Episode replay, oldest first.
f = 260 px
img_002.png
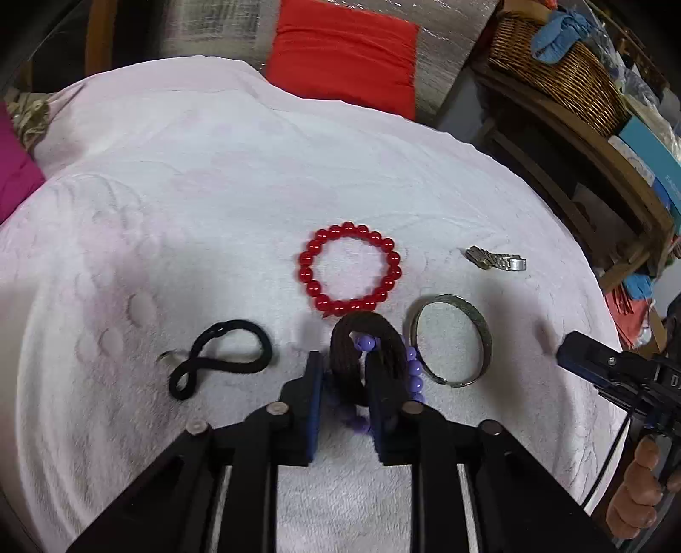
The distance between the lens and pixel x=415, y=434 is 70 millimetres.
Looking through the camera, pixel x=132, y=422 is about 81 millimetres away.
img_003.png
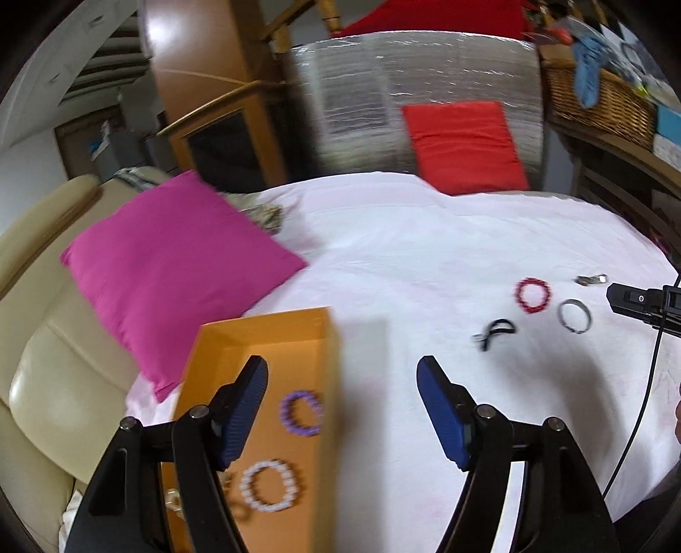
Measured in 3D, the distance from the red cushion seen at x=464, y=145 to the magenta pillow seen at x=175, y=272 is 883 millimetres.
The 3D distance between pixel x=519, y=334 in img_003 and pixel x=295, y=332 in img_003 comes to 300 millimetres.
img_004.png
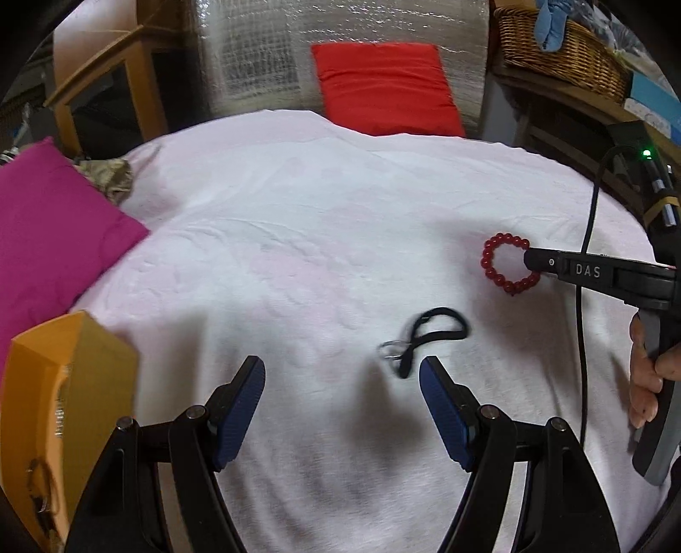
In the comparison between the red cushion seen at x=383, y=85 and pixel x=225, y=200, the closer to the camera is pixel x=225, y=200.
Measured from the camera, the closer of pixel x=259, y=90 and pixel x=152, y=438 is pixel x=152, y=438.
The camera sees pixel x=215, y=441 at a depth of 64 millimetres.
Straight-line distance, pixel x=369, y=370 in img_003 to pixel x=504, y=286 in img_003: 243 millimetres.
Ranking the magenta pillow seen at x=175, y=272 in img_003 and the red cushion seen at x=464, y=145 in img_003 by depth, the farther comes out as the red cushion.
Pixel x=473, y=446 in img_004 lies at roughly 61 millimetres from the camera.
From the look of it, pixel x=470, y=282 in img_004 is 186 millimetres from the camera.
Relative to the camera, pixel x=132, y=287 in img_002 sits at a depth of 113 millimetres.
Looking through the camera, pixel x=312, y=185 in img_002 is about 197 millimetres away.
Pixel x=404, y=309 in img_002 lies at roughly 150 millimetres from the camera.
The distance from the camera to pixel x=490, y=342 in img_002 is 154 millimetres.
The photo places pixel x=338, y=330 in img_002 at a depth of 122 millimetres.
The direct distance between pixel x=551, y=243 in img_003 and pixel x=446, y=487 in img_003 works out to 478 millimetres.
